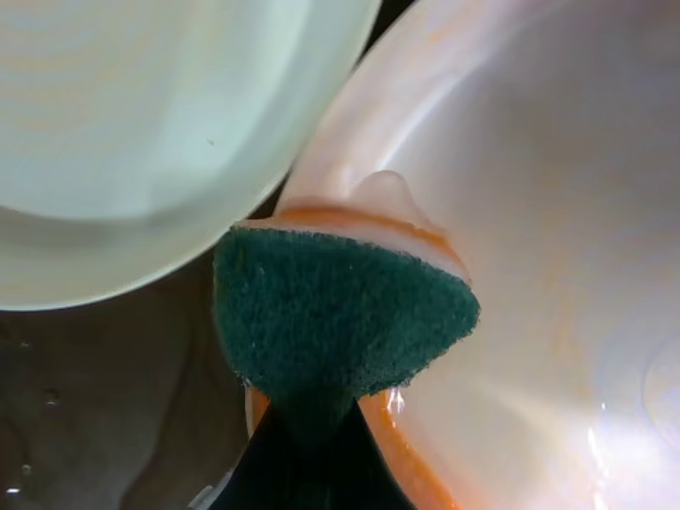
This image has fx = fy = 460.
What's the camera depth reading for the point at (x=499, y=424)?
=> The point at (x=499, y=424) sits about 106 millimetres away.
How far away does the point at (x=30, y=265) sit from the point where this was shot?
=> It's roughly 121 millimetres from the lens.
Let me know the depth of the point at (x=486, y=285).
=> Depth: 103 millimetres.
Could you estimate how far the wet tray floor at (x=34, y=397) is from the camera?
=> It's about 134 millimetres away.
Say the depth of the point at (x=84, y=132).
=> Around 123 millimetres.
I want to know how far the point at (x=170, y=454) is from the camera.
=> Looks like 127 millimetres.
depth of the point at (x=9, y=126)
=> The depth is 127 millimetres.
